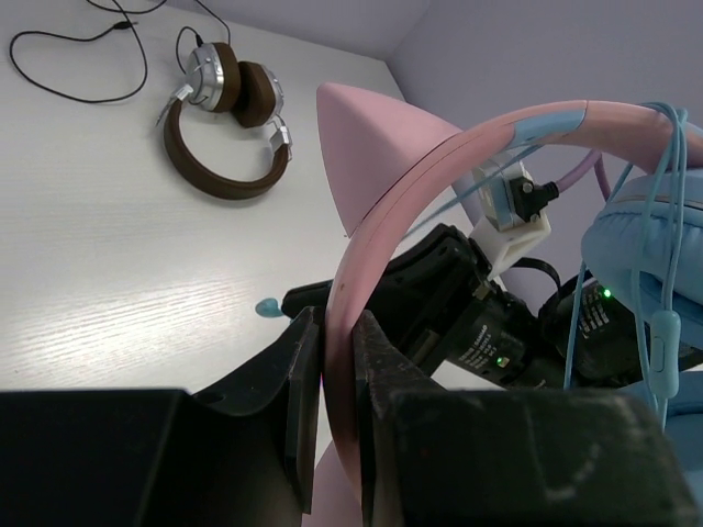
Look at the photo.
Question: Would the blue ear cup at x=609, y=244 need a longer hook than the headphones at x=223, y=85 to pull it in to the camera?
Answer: no

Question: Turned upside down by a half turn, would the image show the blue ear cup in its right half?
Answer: no

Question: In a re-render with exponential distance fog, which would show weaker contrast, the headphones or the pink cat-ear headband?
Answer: the headphones

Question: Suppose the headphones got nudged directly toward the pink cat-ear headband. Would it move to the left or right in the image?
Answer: right

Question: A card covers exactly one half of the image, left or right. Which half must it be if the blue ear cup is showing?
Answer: left

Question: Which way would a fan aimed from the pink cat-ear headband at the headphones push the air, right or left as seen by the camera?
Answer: left

